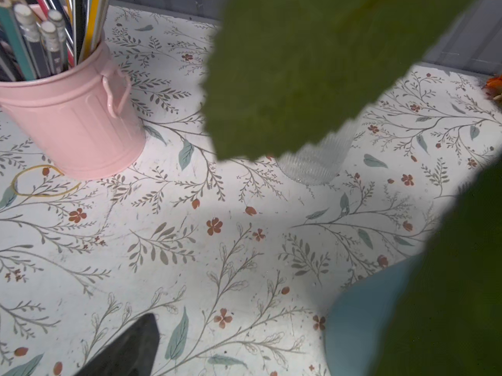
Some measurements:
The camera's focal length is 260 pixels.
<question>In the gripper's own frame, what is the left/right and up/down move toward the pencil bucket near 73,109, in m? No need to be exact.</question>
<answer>0.16 left, then 0.04 up</answer>
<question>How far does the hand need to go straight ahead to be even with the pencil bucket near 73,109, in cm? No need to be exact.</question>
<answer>15</answer>
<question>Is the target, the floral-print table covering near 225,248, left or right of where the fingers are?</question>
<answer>left</answer>
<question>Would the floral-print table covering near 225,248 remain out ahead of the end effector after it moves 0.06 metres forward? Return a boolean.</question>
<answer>true</answer>
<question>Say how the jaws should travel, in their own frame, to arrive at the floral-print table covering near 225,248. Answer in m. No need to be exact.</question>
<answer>0.06 left, then 0.08 down, then 0.14 forward</answer>
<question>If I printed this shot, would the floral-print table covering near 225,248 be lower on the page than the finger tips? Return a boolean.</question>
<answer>false</answer>
